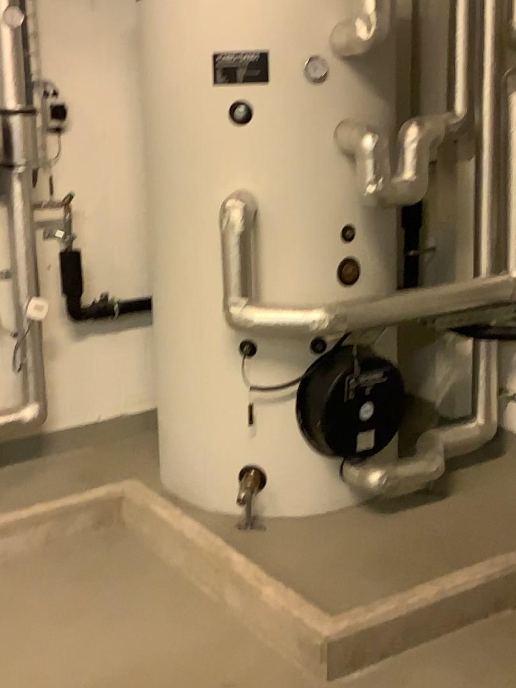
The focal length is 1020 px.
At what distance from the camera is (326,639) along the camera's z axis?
2837 mm

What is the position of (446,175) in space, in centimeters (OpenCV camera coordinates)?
(78, -69, 415)

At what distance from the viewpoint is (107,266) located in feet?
14.8

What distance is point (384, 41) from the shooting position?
4.43 meters

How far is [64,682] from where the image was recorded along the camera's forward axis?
2.83 metres

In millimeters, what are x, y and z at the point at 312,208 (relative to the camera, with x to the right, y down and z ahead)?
(193, -474, 3557)

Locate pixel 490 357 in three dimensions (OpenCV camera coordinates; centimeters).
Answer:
(94, 5, 415)

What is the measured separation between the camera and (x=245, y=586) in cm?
318

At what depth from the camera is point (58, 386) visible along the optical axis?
4466mm

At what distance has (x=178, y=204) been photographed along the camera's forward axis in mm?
3664

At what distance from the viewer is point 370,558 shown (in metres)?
3.46

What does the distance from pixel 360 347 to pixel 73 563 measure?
1301 millimetres

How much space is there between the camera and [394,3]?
4.38 metres

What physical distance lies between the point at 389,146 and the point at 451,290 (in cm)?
57

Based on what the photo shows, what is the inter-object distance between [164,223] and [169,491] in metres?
1.04
